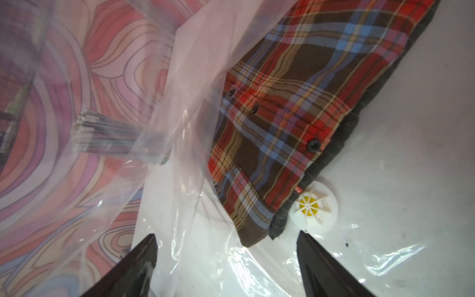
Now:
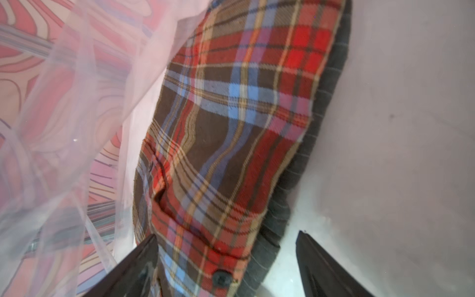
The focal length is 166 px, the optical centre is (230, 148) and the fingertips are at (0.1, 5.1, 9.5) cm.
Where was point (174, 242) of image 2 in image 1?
[279, 123]
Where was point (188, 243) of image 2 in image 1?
[292, 123]
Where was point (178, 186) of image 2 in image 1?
[283, 92]
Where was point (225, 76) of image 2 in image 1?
[344, 18]
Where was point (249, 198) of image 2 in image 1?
[348, 95]
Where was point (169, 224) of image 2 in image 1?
[276, 112]
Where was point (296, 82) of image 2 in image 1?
[404, 23]
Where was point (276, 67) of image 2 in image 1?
[394, 12]
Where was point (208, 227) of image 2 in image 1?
[312, 112]
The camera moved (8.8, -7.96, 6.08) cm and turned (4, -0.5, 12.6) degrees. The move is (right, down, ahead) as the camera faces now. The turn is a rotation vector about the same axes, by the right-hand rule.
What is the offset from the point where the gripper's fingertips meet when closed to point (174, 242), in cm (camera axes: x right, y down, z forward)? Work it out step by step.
Same point in image 1: (279, 123)
Lens distortion: small, but non-square pixels can throw off triangulation
Estimated depth ≈ 12.5 cm
Right of the camera ≈ -4.2 cm
Down from the camera ≈ 6.6 cm
Offset = (right, down, depth) − fingertips = (-4.2, 6.6, 12.5) − (0.1, 5.1, 9.5) = (-4.3, 1.5, 3.0) cm
Between the fingers? no
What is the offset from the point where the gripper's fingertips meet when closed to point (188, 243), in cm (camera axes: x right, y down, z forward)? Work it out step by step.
Same point in image 1: (292, 123)
Lens distortion: small, but non-square pixels can throw off triangulation
Estimated depth ≈ 11.6 cm
Right of the camera ≈ -2.9 cm
Down from the camera ≈ 6.2 cm
Offset = (right, down, depth) − fingertips = (-2.9, 6.2, 11.6) − (0.1, 5.1, 9.5) = (-3.0, 1.1, 2.1) cm
Between the fingers? no
